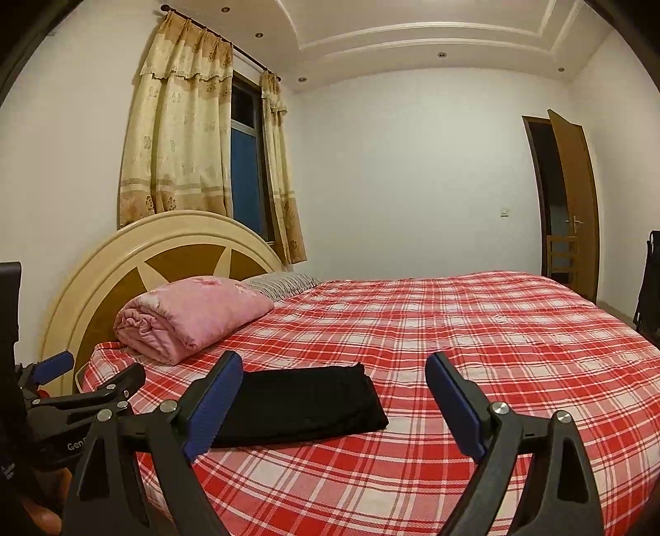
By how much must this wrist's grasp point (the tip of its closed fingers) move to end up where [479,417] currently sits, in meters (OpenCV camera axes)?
(0.054, 0.014, -0.055)

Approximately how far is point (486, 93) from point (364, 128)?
147.5 cm

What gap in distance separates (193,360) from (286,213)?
1.59 metres

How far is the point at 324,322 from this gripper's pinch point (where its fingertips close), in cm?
80.7

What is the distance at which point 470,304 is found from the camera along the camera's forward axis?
927mm

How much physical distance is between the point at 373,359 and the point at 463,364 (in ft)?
0.77

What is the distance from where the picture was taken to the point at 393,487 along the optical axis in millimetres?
252

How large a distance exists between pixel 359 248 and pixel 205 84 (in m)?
2.01

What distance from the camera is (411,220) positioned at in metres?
2.28

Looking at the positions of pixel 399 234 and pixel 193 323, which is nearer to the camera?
pixel 193 323

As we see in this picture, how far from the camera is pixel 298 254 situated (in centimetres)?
209.1

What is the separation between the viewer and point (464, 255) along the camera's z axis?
2166mm

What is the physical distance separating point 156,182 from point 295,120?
6.681ft

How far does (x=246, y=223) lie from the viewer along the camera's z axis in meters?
1.79

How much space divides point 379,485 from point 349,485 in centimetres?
4.1

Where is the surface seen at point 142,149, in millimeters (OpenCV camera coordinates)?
(-948, -669, 868)

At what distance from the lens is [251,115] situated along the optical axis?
1829 millimetres

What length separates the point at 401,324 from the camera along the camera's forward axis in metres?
0.85

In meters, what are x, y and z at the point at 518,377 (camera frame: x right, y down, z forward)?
(0.401, 0.203, 0.412)

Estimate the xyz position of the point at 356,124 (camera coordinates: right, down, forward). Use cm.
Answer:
(25.1, -167.6, 229.4)

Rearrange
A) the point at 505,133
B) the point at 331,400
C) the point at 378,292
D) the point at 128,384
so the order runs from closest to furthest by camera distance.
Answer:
the point at 128,384
the point at 331,400
the point at 378,292
the point at 505,133

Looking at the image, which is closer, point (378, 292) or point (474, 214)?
point (378, 292)

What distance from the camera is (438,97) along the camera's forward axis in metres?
1.96

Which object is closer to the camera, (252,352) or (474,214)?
(252,352)

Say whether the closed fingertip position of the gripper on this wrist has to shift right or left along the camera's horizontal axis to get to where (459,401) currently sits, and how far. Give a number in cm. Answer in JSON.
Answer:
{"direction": "right", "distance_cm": 5.1}

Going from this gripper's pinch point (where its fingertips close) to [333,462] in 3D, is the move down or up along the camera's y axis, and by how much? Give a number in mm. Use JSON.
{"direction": "down", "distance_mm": 230}

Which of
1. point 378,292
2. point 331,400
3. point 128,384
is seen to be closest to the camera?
point 128,384
